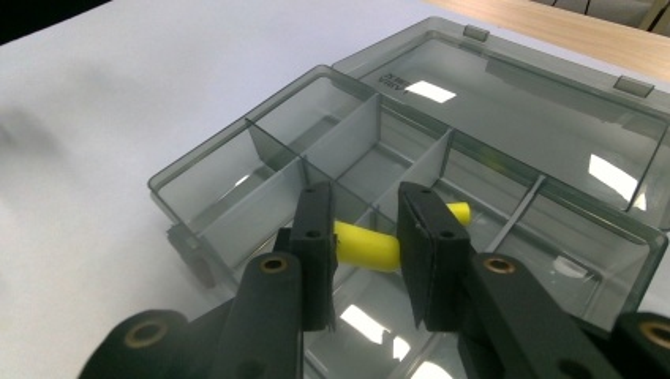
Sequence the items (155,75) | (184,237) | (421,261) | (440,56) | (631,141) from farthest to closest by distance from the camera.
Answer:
1. (155,75)
2. (440,56)
3. (631,141)
4. (184,237)
5. (421,261)

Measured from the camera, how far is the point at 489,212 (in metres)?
0.193

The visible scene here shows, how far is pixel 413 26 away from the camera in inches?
12.22

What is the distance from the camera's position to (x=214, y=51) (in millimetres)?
322

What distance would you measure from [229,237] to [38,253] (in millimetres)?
131

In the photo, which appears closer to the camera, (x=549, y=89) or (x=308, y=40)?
(x=549, y=89)

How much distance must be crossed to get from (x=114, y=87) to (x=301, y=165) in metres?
0.228

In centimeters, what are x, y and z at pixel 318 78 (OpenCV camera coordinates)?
(-1.0, -7.2, 22.3)

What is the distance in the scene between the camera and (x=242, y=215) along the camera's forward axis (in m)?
0.168

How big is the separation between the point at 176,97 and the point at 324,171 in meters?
0.165

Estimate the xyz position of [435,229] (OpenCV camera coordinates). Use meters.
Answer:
(0.022, 0.009, 0.075)

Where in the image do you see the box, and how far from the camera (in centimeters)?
(236, 158), 21.1 centimeters

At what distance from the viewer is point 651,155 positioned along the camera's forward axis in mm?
207

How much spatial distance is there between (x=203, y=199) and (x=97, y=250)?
0.069 meters

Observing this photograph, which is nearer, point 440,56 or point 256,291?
point 256,291

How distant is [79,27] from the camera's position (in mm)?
379

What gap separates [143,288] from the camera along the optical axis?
0.185 m

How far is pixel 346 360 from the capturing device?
156 millimetres
